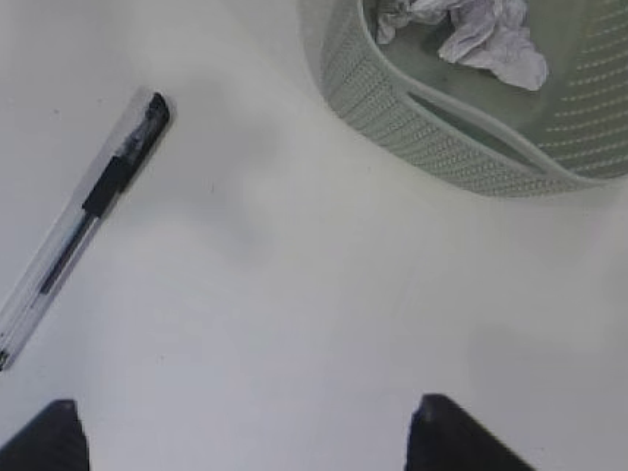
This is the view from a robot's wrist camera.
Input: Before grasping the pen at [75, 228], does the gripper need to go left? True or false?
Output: true
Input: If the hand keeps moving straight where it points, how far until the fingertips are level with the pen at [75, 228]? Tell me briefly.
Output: Approximately 21.9 cm.
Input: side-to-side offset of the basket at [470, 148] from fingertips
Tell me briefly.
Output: Around 10.1 cm right.
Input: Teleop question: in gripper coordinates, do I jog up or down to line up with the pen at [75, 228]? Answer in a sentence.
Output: The gripper should go down.
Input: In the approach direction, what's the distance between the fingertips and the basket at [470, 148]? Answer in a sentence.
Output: The basket at [470, 148] is 20.1 cm ahead.
